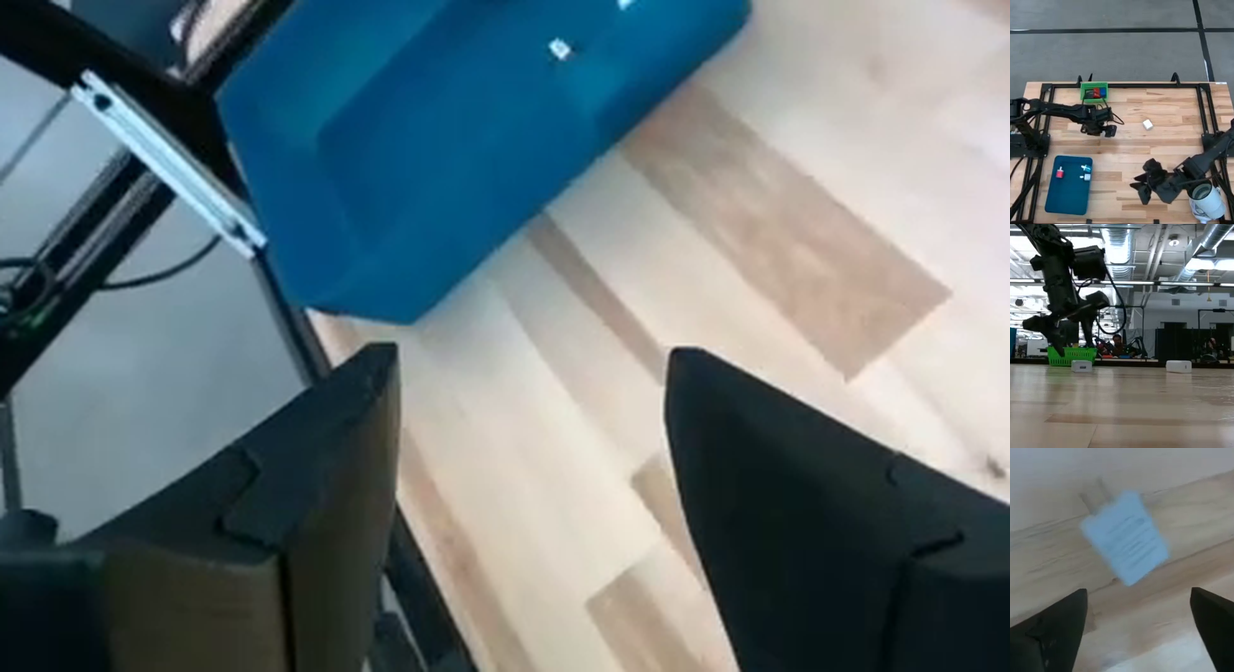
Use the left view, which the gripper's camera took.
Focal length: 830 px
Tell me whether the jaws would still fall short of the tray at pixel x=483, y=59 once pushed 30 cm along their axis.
yep
